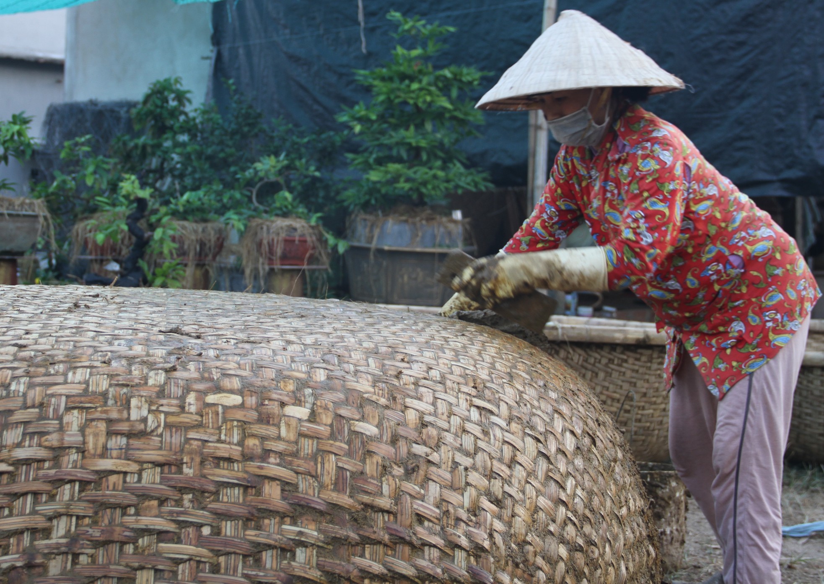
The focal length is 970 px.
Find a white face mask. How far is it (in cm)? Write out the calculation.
Pixel: (579, 127)
Opposite edges: (550, 131), (609, 121)
Apparent size = sqrt((609 - 550)^2 + (131 - 121)^2) = 60 px
True size ≈ 12.1 cm
Depth = focal length * true size / apparent size = 970 * 12.1 / 60 = 195.6 cm
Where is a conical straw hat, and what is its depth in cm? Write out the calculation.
Pixel: (576, 64)
Opposite edges: (480, 99), (680, 79)
Apparent size = sqrt((680 - 480)^2 + (99 - 79)^2) = 201 px
True size ≈ 40.5 cm
Depth = focal length * true size / apparent size = 970 * 40.5 / 201 = 195.4 cm
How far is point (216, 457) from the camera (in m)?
1.462
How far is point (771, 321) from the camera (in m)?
2.017
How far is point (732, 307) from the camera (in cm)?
204.1
